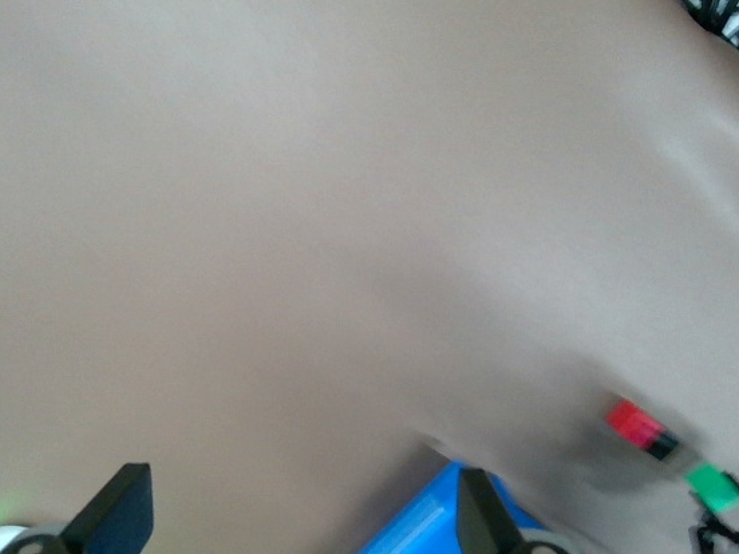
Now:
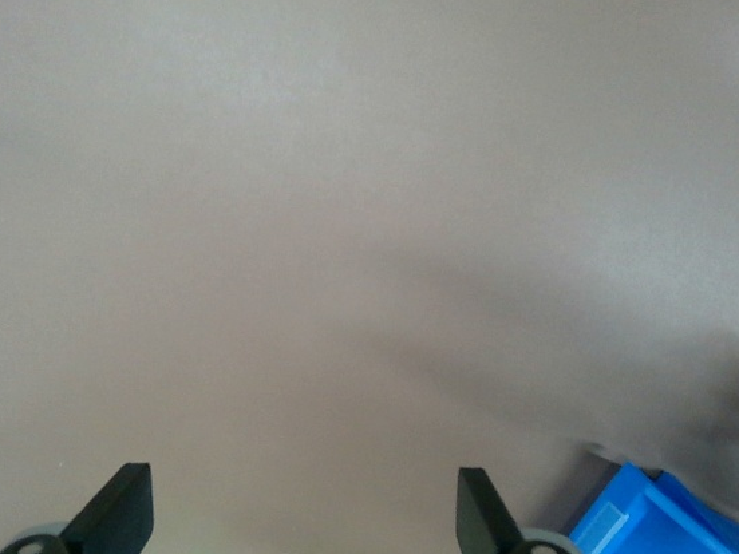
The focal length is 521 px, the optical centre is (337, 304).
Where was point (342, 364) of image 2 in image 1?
[194, 317]
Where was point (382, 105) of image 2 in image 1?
[276, 51]
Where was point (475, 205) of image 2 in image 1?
[355, 178]
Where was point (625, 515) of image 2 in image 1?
[440, 509]
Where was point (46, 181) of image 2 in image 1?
out of view
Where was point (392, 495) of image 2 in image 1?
[227, 459]
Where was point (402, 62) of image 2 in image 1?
[304, 10]
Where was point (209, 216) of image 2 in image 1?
[73, 131]
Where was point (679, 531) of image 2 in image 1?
hidden
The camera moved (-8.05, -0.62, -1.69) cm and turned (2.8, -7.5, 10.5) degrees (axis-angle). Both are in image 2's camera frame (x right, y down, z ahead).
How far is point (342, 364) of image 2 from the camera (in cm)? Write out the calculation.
Match in image 1: (194, 317)
Lens distortion: small
Without the rotation = (194, 317) rotated by (-2.8, 7.5, -10.5) degrees = (271, 361)
Shift in x = 271 − 342 = -71 px
Pixels from centre = 271 − 337 = -66 px
Depth = (focal length × move right − pixels from centre × move ahead) / shift = (521 × (-8.05) − (-66) × (-1.69)) / (-71) = (-4194.05 − 111.54) / (-71) = -4305.59 / (-71) = 60.6 cm
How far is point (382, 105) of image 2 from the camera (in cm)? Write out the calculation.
Match in image 1: (276, 51)
Lens distortion: small
Without the rotation = (276, 51) rotated by (-2.8, 7.5, -10.5) degrees = (303, 93)
Shift in x = 303 − 382 = -79 px
Pixels from centre = 303 − 337 = -34 px
Depth = (focal length × move right − pixels from centre × move ahead) / shift = (521 × (-8.05) − (-34) × (-1.69)) / (-79) = (-4194.05 − 57.46) / (-79) = -4251.51 / (-79) = 53.8 cm
